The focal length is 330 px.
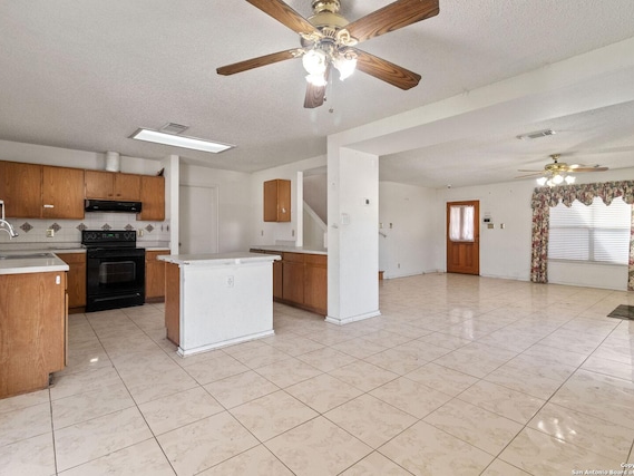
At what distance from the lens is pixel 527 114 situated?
9.84 feet

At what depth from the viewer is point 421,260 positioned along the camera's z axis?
899 cm

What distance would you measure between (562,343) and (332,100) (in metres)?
3.43

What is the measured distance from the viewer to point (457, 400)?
7.41ft

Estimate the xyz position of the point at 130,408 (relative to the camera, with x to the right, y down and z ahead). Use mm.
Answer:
(-1228, 1124, 2125)

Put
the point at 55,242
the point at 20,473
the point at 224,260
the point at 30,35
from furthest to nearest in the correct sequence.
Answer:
the point at 55,242
the point at 224,260
the point at 30,35
the point at 20,473

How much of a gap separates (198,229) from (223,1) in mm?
4967

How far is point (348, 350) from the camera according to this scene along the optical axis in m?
3.21

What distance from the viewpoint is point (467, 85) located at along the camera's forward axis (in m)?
2.81

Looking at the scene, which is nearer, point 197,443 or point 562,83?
point 197,443

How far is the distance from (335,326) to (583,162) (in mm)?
5320

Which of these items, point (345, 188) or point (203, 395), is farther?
point (345, 188)

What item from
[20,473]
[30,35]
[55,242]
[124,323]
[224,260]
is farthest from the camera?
[55,242]

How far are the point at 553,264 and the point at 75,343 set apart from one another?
28.7 feet

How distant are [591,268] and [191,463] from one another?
8202 millimetres

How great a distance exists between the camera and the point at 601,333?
12.5ft

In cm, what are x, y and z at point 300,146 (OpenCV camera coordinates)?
(-25, -134, 477)

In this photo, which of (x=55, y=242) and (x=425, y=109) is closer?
(x=425, y=109)

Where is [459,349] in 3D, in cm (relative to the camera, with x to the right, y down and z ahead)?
(141, 110, 325)

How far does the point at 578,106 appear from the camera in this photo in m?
2.80

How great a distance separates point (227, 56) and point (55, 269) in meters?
2.00

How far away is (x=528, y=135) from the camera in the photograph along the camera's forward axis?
13.7 feet

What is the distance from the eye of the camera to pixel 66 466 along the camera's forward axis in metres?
1.59
